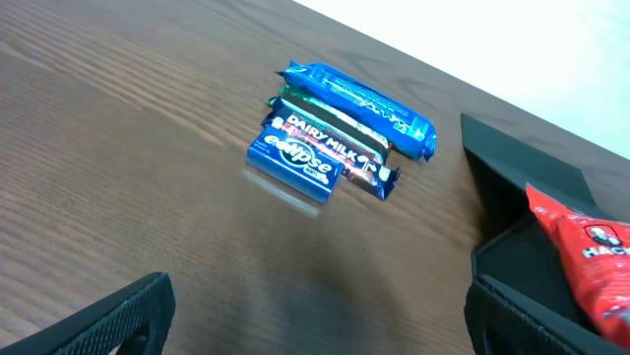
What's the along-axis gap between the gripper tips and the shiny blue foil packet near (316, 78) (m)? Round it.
0.27 m
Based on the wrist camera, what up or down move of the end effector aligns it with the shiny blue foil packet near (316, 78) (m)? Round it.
up: 0.02 m
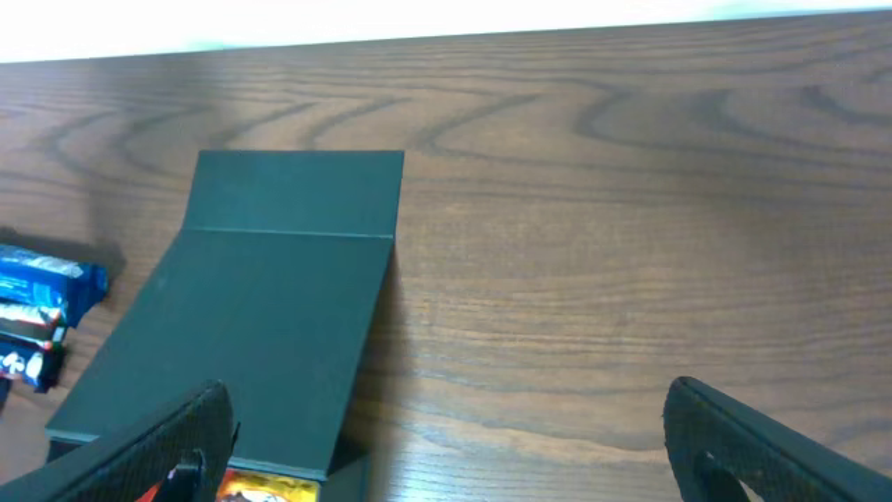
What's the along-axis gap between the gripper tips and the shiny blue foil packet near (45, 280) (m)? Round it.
0.25 m
